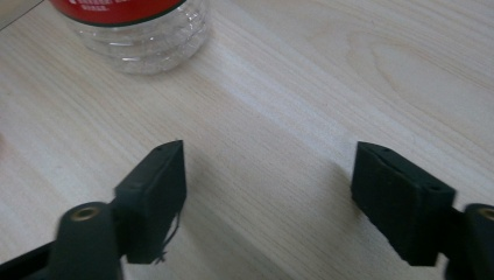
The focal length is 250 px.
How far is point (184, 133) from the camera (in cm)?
11.5
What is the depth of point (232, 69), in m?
0.128
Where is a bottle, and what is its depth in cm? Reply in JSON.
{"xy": [146, 34], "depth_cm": 9.8}
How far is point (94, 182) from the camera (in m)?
0.106
